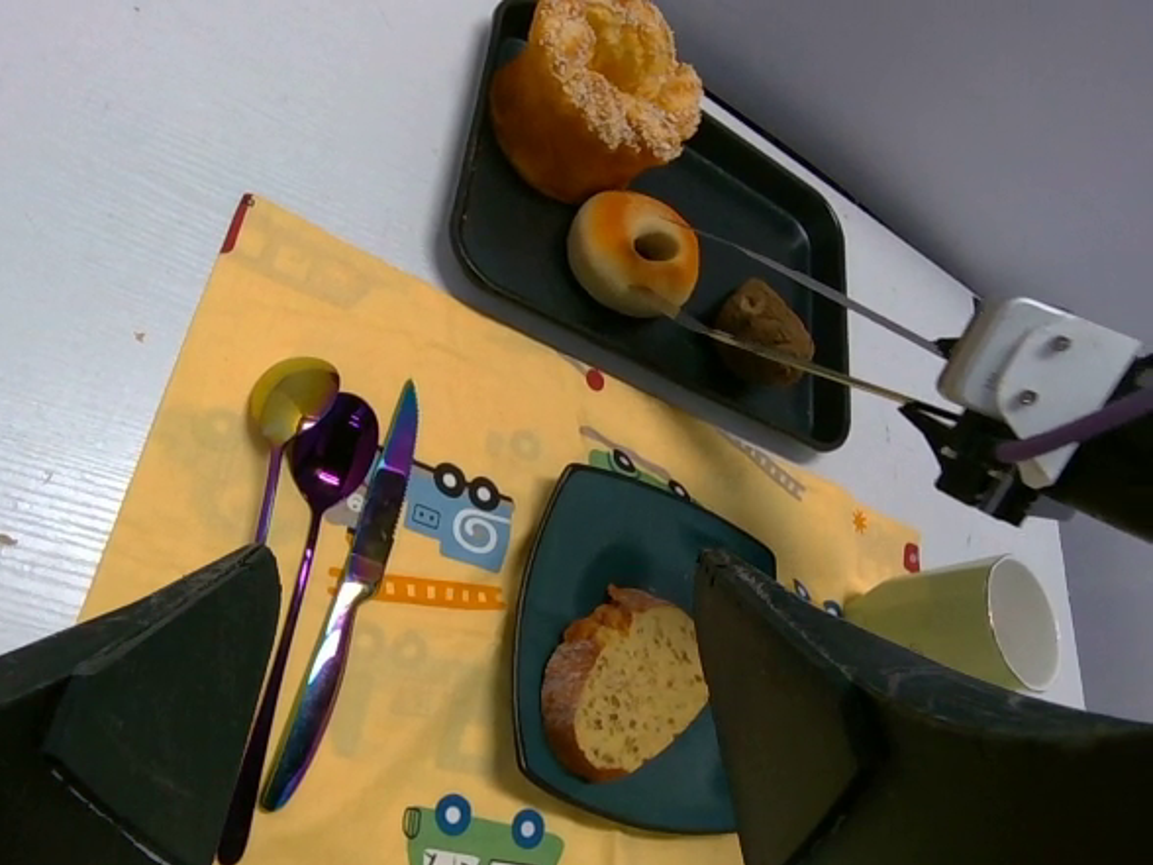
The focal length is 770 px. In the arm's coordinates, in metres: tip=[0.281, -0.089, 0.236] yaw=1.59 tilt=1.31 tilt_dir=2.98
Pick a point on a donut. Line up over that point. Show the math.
Donut: at (632, 246)
Spot straight below the gripper: (210, 674)
Error right in the picture ≈ 0.204 m
Error up in the picture ≈ 0.271 m
Picture right, in the arm's axes = (cos(yaw), sin(yaw)) = (cos(1.59), sin(1.59)) = (-0.019, 1.000)
Picture up, in the arm's axes = (-sin(yaw), cos(yaw)) = (-1.000, -0.019)
Move = error right × picture right + error up × picture up = 0.204 × (-0.019, 1.000) + 0.271 × (-1.000, -0.019) = (-0.275, 0.199) m
Goal = tip + move = (0.281, -0.089) + (-0.275, 0.199) = (0.006, 0.110) m
Distance to move = √((-0.275)² + 0.199²) = 0.339 m
Already lined up (within 0.02 m)? 0.339 ≥ 0.02, so no
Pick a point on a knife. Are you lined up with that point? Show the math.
Knife: at (389, 485)
Spot straight below the gripper: (210, 674)
Error right in the picture ≈ 0.072 m
Error up in the picture ≈ 0.098 m
Picture right, in the arm's axes = (cos(yaw), sin(yaw)) = (cos(1.59), sin(1.59)) = (-0.019, 1.000)
Picture up, in the arm's axes = (-sin(yaw), cos(yaw)) = (-1.000, -0.019)
Move = error right × picture right + error up × picture up = 0.072 × (-0.019, 1.000) + 0.098 × (-1.000, -0.019) = (-0.099, 0.070) m
Goal = tip + move = (0.281, -0.089) + (-0.099, 0.070) = (0.182, -0.019) m
Distance to move = √((-0.099)² + 0.070²) = 0.121 m
Lined up (within 0.02 m)? 0.121 ≥ 0.02, so no
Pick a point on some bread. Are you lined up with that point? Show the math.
Bread: at (624, 681)
Spot straight below the gripper: (210, 674)
Error right in the picture ≈ 0.193 m
Error up in the picture ≈ 0.006 m
Picture right, in the arm's axes = (cos(yaw), sin(yaw)) = (cos(1.59), sin(1.59)) = (-0.019, 1.000)
Picture up, in the arm's axes = (-sin(yaw), cos(yaw)) = (-1.000, -0.019)
Move = error right × picture right + error up × picture up = 0.193 × (-0.019, 1.000) + 0.006 × (-1.000, -0.019) = (-0.010, 0.193) m
Goal = tip + move = (0.281, -0.089) + (-0.010, 0.193) = (0.271, 0.104) m
Distance to move = √((-0.010)² + 0.193²) = 0.193 m
Lined up (within 0.02 m)? 0.193 ≥ 0.02, so no
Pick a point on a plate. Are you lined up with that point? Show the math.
Plate: at (614, 530)
Spot straight below the gripper: (210, 674)
Error right in the picture ≈ 0.203 m
Error up in the picture ≈ 0.092 m
Picture right, in the arm's axes = (cos(yaw), sin(yaw)) = (cos(1.59), sin(1.59)) = (-0.019, 1.000)
Picture up, in the arm's axes = (-sin(yaw), cos(yaw)) = (-1.000, -0.019)
Move = error right × picture right + error up × picture up = 0.203 × (-0.019, 1.000) + 0.092 × (-1.000, -0.019) = (-0.096, 0.201) m
Goal = tip + move = (0.281, -0.089) + (-0.096, 0.201) = (0.185, 0.112) m
Distance to move = √((-0.096)² + 0.201²) = 0.223 m
Lined up (within 0.02 m)? 0.223 ≥ 0.02, so no
